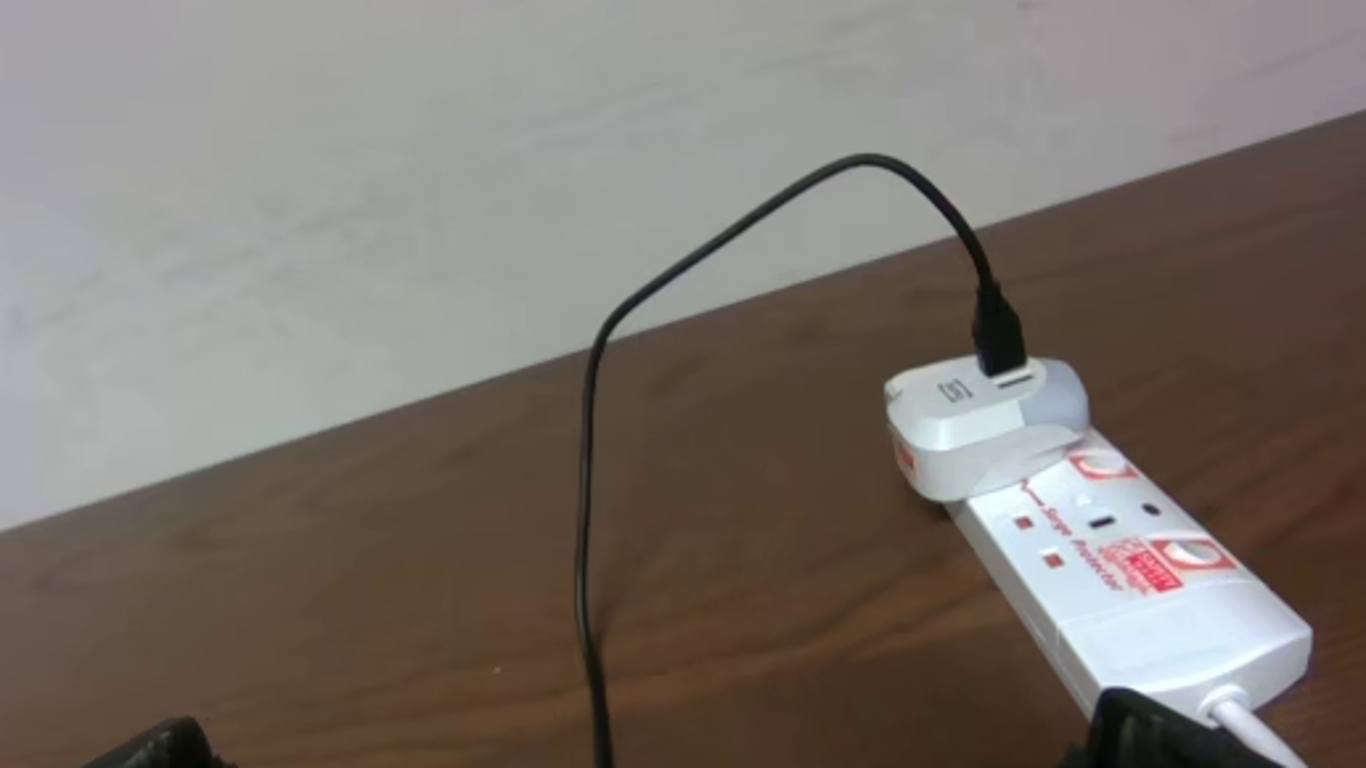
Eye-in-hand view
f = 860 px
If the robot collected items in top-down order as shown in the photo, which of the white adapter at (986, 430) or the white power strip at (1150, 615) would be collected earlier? The white adapter
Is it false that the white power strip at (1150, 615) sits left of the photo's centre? Yes
